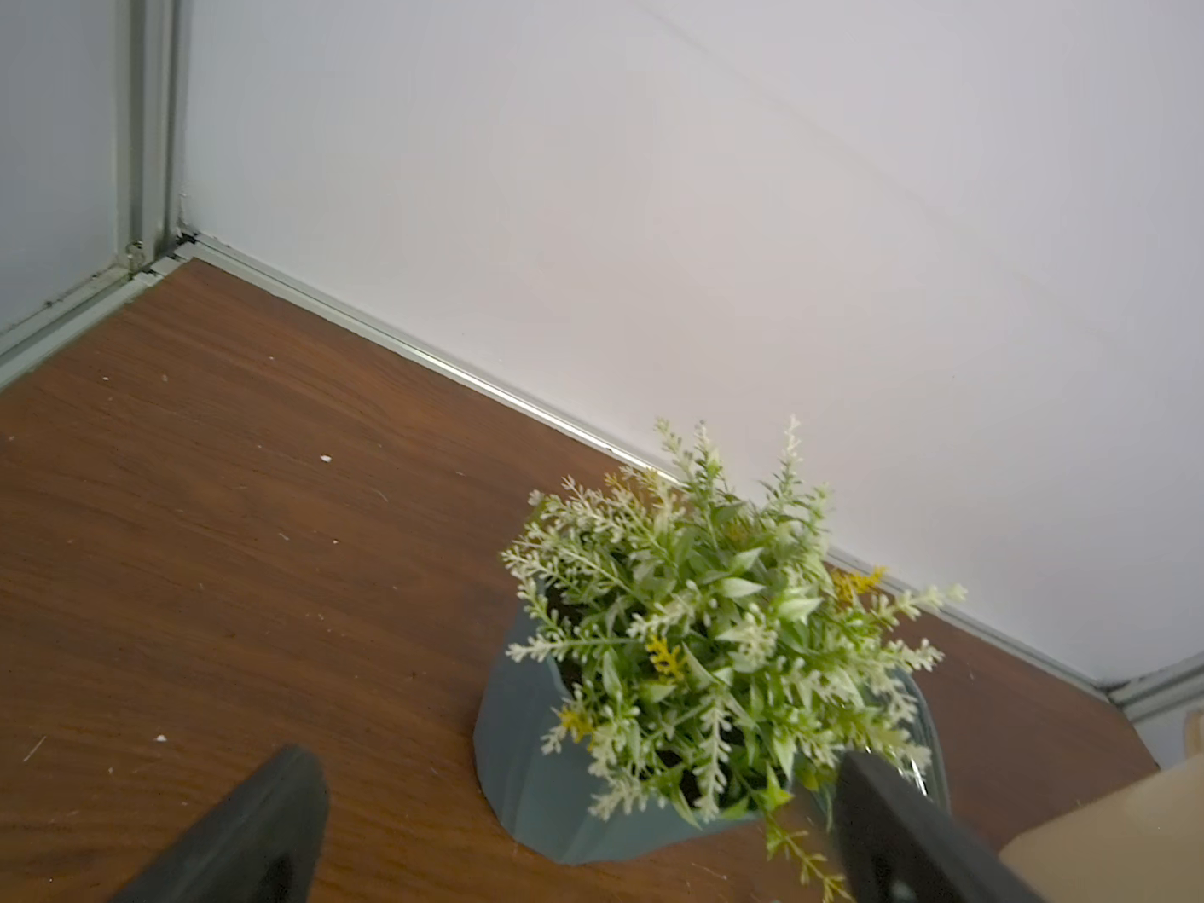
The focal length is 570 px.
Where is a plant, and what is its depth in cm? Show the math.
Position in the image: (727, 659)
Edge pixels: (504, 551), (912, 702)
Size in pixels = √((912 - 504)² + (702 - 551)²) = 435 px
Real size ≈ 16.2 cm
Depth = focal length × real size / size in pixels = 570 × 16.2 / 435 = 21.2 cm
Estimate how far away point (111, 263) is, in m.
0.44
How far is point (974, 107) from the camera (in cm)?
38.9
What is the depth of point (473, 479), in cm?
44.0
